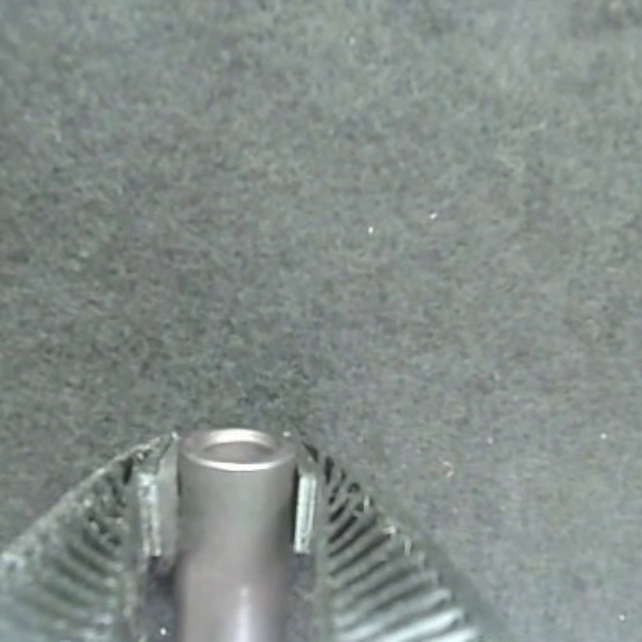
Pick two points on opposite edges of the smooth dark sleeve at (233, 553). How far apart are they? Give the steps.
Actual size ~ 1.9 cm
Endpoints: (177, 553), (290, 555)
Size in the image = sqrt((290 - 177)**2 + (555 - 553)**2) = 113 px
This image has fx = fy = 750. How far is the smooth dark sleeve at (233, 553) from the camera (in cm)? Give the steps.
Depth = focal length * actual size / size in the image = 750 * 1.9 / 113 = 12.6 cm
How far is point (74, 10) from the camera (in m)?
0.127
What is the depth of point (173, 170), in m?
0.132
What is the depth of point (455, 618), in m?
0.091
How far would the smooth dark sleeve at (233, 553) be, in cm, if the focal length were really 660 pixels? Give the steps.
Depth = focal length * actual size / size in the image = 660 * 1.9 / 113 = 11.1 cm
